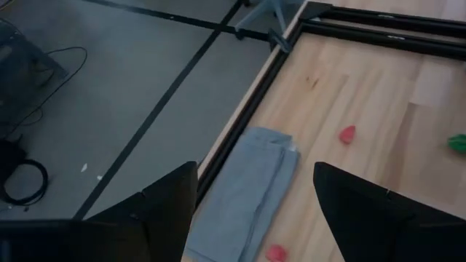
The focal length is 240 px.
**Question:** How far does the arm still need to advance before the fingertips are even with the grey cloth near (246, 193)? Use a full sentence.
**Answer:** Measured along the approach axis, the fingertips are short of the grey cloth by 24.5 centimeters.

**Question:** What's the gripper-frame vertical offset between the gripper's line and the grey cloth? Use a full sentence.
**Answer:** To line the gripper up with the grey cloth in its own frame, it must move 17.8 centimeters down.

